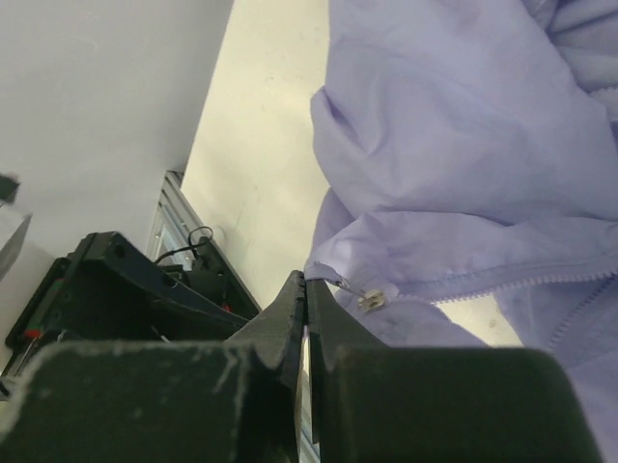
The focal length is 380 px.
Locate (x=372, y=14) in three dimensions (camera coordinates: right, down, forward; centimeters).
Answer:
(3.6, -12.7, 21.6)

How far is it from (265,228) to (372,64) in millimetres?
294

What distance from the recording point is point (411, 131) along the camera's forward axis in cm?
22.5

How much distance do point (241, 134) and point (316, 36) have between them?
6.93 inches

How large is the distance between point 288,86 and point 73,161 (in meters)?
0.42

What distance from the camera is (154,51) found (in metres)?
0.61

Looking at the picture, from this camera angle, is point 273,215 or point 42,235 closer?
point 273,215

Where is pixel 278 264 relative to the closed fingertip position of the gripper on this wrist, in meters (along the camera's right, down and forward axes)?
(-0.038, 0.020, 0.318)

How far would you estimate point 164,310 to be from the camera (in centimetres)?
22.0

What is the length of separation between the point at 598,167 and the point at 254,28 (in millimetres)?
476

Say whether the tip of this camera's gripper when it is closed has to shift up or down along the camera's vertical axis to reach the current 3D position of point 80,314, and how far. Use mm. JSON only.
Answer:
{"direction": "down", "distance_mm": 23}

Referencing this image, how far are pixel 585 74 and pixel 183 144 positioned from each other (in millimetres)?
667

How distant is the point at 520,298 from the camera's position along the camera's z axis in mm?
224

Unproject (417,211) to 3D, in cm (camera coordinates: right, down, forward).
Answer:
(6.5, -1.4, 22.9)

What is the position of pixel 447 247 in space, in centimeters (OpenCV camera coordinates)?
(7.9, 0.8, 21.5)

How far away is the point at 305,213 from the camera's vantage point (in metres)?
0.43

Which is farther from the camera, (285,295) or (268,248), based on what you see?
(268,248)

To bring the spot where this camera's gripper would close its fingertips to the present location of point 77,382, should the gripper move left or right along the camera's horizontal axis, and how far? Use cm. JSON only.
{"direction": "left", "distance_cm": 1.9}

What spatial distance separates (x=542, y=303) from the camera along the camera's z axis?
214 mm

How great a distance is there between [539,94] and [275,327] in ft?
0.61

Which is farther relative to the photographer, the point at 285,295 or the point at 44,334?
the point at 44,334

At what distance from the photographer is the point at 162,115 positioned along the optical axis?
2.216ft

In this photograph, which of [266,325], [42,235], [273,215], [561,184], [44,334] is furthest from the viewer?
[42,235]

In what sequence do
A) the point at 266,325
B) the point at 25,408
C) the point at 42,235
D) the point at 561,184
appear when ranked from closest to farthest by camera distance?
the point at 25,408 < the point at 266,325 < the point at 561,184 < the point at 42,235

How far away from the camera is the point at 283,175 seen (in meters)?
0.46

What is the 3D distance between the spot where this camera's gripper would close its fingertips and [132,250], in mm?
116

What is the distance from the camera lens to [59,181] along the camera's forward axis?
641mm
